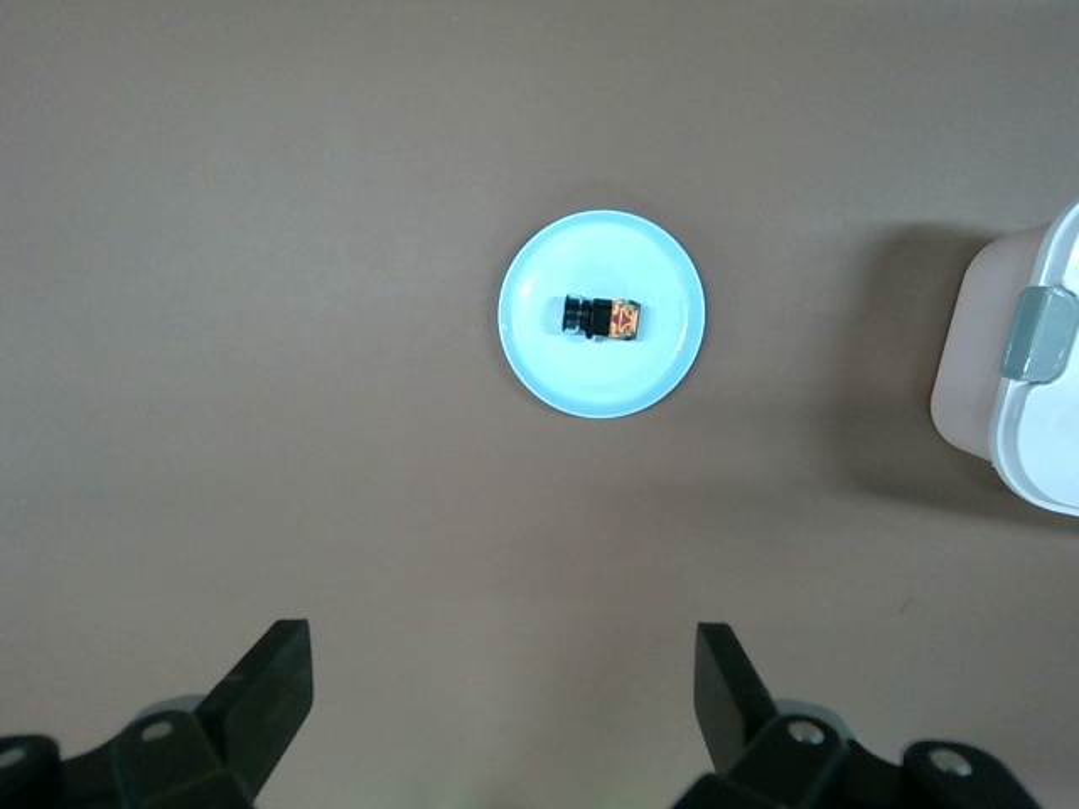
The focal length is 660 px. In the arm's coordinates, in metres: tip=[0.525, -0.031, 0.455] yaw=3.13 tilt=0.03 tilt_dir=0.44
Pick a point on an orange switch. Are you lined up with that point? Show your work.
Orange switch: pixel (606, 316)
Where the gripper would land: (549, 427)
Error right in the picture ≈ 0.053 m
Error up in the picture ≈ 0.102 m
Picture right, in the arm's axes = (cos(yaw), sin(yaw)) = (cos(3.13), sin(3.13)) = (-1.000, 0.012)
Picture up, in the arm's axes = (-sin(yaw), cos(yaw)) = (-0.012, -1.000)
Move = error right × picture right + error up × picture up = 0.053 × (-1.000, 0.012) + 0.102 × (-0.012, -1.000) = (-0.054, -0.101) m
New position = tip + move = (0.525, -0.031) + (-0.054, -0.101) = (0.471, -0.132) m
Distance to move = √((-0.054)² + (-0.101)²) = 0.115 m
Lined up (within 0.02 m)? 0.115 ≥ 0.02, so no
